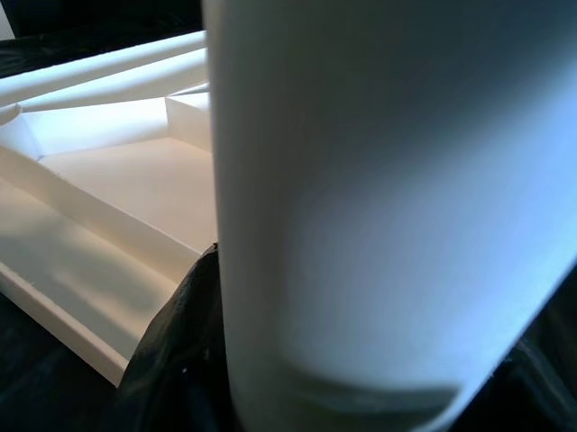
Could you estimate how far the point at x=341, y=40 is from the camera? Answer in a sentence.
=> In this image, the depth of the point at x=341, y=40 is roughly 3.9 cm.
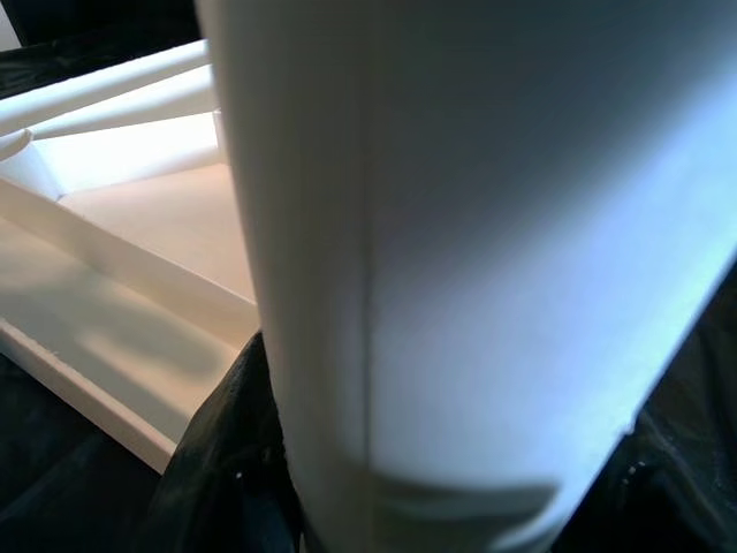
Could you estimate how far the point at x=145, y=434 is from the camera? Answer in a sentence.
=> In this image, the depth of the point at x=145, y=434 is roughly 12.6 cm.
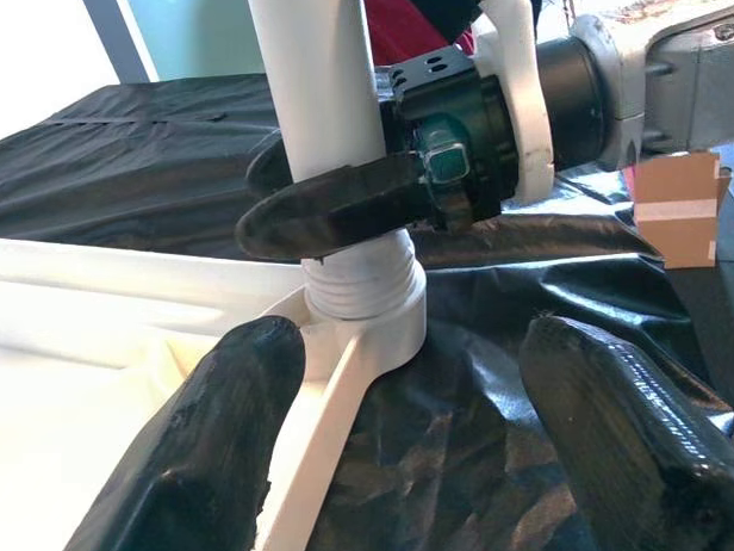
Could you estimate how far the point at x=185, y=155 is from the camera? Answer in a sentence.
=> In this image, the depth of the point at x=185, y=155 is roughly 38.7 cm.
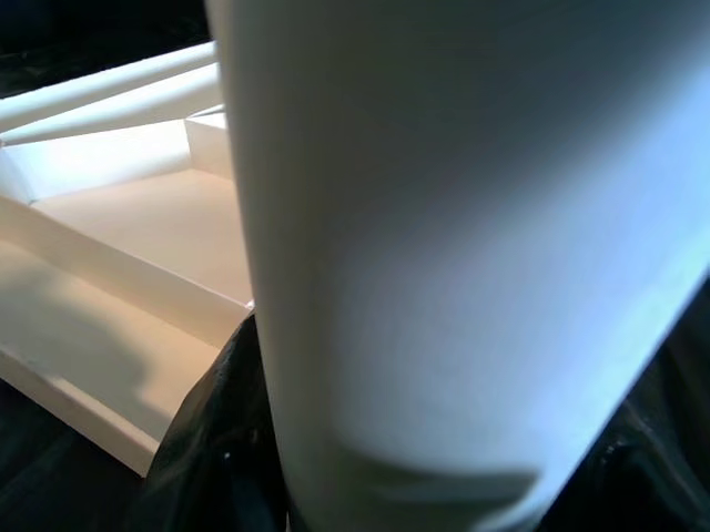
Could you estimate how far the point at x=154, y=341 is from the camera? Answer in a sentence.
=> In this image, the depth of the point at x=154, y=341 is roughly 17.5 cm.
